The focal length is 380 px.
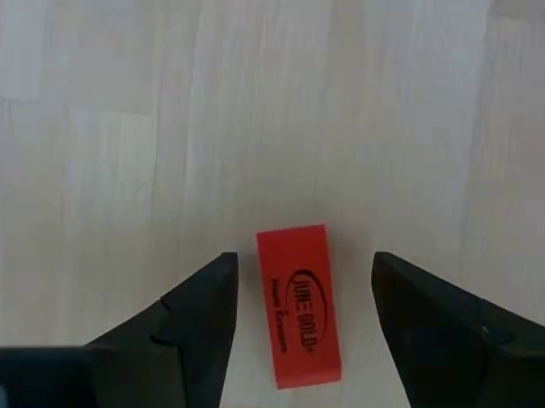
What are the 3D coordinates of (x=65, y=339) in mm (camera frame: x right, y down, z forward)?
(-64, 42, 116)

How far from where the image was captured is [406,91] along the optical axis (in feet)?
0.391

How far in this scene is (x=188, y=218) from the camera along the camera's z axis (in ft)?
0.381

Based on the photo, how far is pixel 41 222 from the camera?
0.372 feet

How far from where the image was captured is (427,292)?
7.7cm

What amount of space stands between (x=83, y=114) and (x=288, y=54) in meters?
0.065

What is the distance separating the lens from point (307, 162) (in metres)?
0.118

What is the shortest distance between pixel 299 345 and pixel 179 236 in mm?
49

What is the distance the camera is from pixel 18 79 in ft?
0.363

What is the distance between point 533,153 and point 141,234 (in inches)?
5.06

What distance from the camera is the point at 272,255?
0.364 feet

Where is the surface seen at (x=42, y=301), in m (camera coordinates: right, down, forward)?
(-0.071, 0.030, 0.115)

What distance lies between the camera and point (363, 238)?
4.75 inches

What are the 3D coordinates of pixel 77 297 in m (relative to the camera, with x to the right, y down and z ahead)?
(-0.060, 0.029, 0.115)

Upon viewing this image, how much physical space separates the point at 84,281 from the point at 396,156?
0.343ft

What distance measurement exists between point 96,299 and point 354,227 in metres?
0.083

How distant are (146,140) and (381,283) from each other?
79 mm

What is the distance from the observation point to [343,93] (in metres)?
0.118
